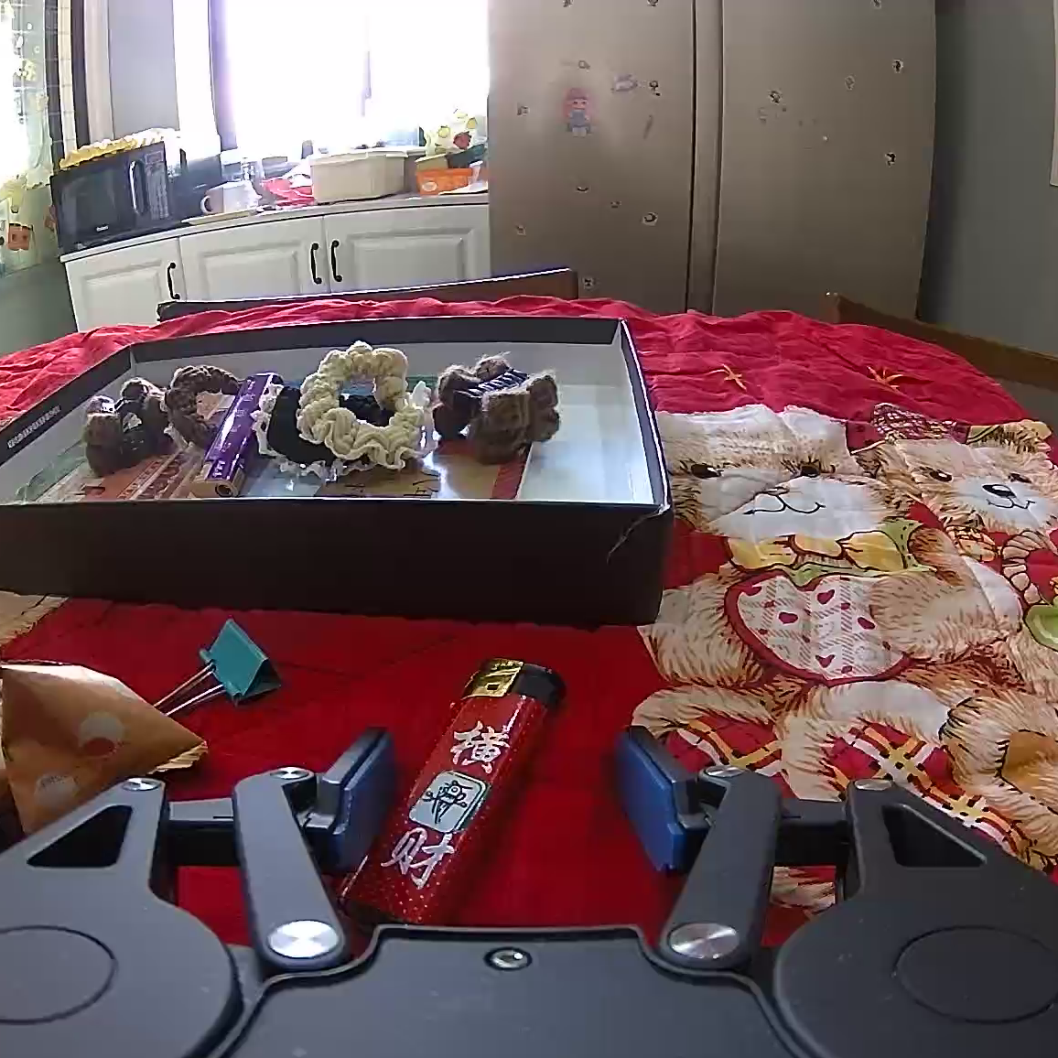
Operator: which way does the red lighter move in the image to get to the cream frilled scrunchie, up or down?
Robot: Up
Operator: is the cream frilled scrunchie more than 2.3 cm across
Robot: Yes
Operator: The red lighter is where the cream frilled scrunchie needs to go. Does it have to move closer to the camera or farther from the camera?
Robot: Closer
